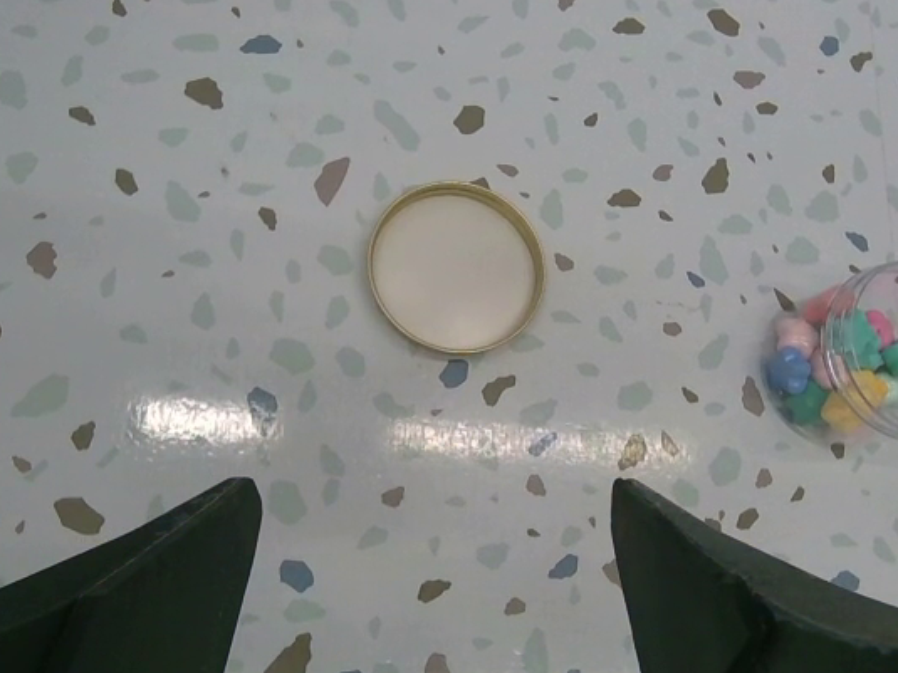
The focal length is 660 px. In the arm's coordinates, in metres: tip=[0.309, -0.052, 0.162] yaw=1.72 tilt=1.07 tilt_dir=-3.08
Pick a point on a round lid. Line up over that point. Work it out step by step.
Round lid: at (455, 260)
Where the gripper would land: (391, 513)
Gap right in the picture ≈ 0.027 m
Gap up in the picture ≈ 0.121 m
Picture right, in the arm's axes = (cos(yaw), sin(yaw)) = (cos(1.72), sin(1.72)) = (-0.149, 0.989)
Picture up, in the arm's axes = (-sin(yaw), cos(yaw)) = (-0.989, -0.149)
Move = gap right * picture right + gap up * picture up = 0.027 * (-0.149, 0.989) + 0.121 * (-0.989, -0.149) = (-0.124, 0.009) m
Target = tip + move = (0.309, -0.052) + (-0.124, 0.009) = (0.185, -0.043) m
Length of the move = sqrt((-0.124)^2 + 0.009^2) = 0.124 m
Lined up before moving (within 0.02 m)? 0.124 >= 0.02, so no
